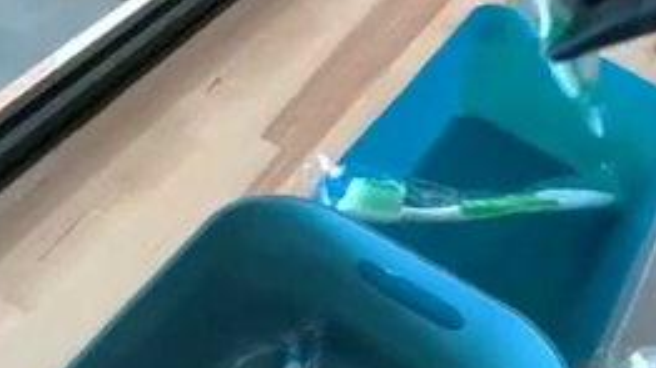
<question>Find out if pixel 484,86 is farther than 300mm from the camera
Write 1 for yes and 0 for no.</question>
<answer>1</answer>
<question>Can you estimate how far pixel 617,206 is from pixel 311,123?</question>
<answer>Around 168mm.</answer>
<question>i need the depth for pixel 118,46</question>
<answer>About 439mm.</answer>
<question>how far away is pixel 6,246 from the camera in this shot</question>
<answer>367mm.</answer>
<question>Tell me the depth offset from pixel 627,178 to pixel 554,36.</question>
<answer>Looks like -119mm.</answer>
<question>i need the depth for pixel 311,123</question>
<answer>Its depth is about 444mm.</answer>
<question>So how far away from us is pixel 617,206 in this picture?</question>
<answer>The camera is 419mm from pixel 617,206.</answer>
